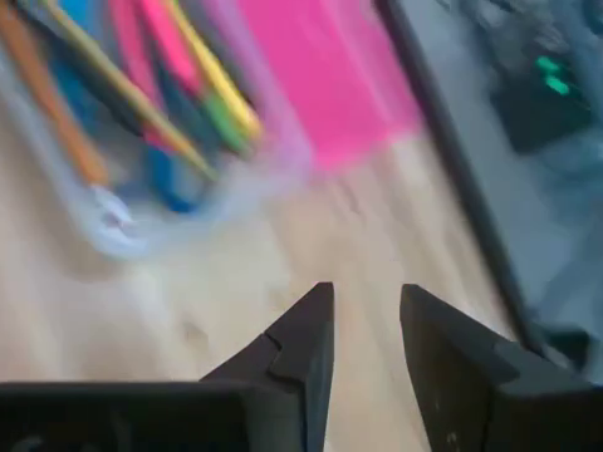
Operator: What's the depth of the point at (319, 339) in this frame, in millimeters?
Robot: The point at (319, 339) sits about 72 millimeters away.
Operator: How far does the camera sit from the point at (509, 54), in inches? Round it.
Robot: Estimated at 102 inches.
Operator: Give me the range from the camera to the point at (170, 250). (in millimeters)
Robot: Somewhere near 226 millimeters.
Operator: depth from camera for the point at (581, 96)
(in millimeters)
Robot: About 2280 millimeters.
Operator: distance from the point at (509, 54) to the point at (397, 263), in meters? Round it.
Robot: That's roughly 2.84 meters.
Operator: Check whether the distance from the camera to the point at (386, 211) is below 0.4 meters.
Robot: yes
